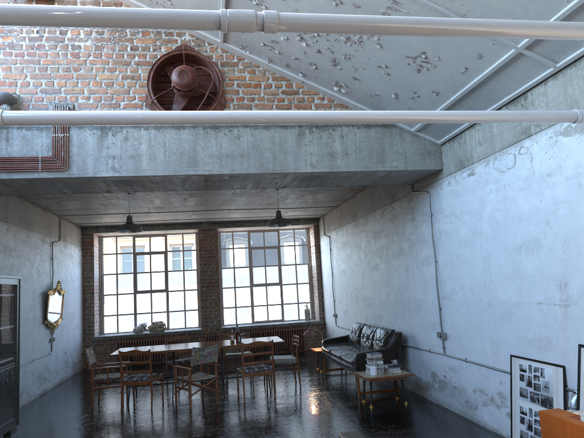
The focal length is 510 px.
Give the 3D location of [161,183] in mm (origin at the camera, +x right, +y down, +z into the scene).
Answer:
(-1821, -496, 7036)

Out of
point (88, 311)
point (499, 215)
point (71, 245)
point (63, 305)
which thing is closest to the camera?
point (499, 215)

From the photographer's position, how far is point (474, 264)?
21.2 feet

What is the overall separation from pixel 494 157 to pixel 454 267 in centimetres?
176

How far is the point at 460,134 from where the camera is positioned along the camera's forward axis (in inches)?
264

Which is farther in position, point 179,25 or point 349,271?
point 349,271

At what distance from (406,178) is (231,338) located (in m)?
4.58

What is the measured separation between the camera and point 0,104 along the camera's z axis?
6213mm

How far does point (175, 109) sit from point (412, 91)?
315cm

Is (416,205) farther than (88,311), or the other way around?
(88,311)

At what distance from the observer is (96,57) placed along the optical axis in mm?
6741

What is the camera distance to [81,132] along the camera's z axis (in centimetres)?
647

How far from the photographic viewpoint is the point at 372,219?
10.4 meters

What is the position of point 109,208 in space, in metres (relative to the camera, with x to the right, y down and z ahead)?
(-4.16, -0.24, 11.51)

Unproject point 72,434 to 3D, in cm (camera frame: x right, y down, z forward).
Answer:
(-311, 306, 716)

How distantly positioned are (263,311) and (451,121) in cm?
1245

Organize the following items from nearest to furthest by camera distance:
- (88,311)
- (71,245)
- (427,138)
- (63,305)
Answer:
(427,138), (63,305), (71,245), (88,311)

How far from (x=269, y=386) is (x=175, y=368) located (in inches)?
69.7

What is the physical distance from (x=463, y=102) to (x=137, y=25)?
4680 millimetres

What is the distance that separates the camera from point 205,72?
722 centimetres

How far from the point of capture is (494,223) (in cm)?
600

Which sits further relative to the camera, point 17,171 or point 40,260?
point 40,260

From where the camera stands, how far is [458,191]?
22.3 feet
